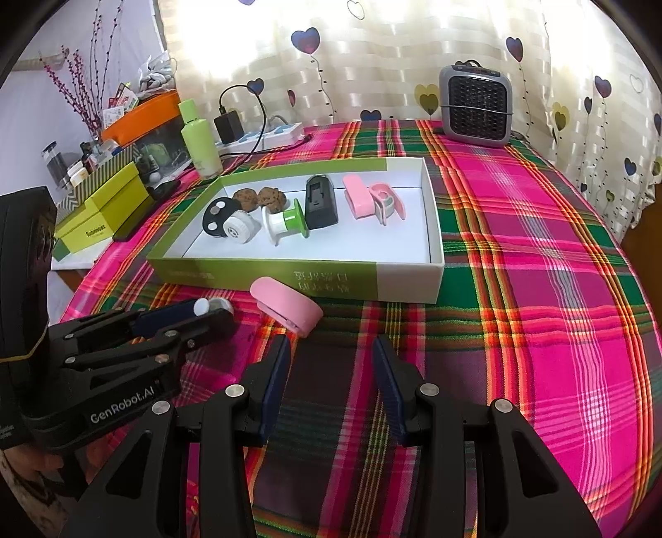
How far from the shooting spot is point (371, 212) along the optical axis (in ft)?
0.70

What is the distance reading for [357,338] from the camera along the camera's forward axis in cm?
14.6

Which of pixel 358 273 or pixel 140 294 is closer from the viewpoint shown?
pixel 358 273

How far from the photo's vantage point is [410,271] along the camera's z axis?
13.3 cm

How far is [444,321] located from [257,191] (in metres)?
0.25

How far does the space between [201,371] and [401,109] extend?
0.59 metres

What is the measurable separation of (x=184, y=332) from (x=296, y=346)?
0.07 meters

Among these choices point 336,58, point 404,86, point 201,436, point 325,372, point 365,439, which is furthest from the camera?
point 404,86

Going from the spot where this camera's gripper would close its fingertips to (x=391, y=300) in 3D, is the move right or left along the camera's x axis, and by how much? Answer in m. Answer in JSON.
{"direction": "right", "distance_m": 0.038}

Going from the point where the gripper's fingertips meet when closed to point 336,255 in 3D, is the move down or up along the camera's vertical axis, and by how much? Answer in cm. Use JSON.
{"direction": "up", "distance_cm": 5.4}

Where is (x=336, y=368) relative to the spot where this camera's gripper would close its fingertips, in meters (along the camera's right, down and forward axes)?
(0.003, 0.014, 0.007)

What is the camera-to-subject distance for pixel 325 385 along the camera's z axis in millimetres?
131

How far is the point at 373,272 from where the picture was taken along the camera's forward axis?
0.460 ft

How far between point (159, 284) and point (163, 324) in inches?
3.74

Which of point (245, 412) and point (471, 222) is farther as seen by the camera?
point (471, 222)

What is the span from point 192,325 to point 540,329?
0.701 ft

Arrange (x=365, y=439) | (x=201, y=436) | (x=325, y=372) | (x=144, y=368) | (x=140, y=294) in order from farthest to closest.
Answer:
(x=140, y=294)
(x=325, y=372)
(x=365, y=439)
(x=144, y=368)
(x=201, y=436)

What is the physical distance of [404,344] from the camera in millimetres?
137

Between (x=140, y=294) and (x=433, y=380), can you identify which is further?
(x=140, y=294)

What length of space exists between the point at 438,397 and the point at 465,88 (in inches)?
15.67

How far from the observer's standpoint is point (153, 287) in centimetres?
21.8

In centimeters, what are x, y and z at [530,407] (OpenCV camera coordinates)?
(10.8, 7.0, 9.1)

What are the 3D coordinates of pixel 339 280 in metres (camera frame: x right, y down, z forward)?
(0.006, 0.002, 0.151)

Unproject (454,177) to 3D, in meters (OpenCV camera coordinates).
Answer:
(0.142, -0.113, 0.248)

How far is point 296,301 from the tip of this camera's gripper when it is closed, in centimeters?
3.5

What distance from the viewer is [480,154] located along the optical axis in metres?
0.29

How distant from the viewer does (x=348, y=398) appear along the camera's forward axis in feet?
0.40
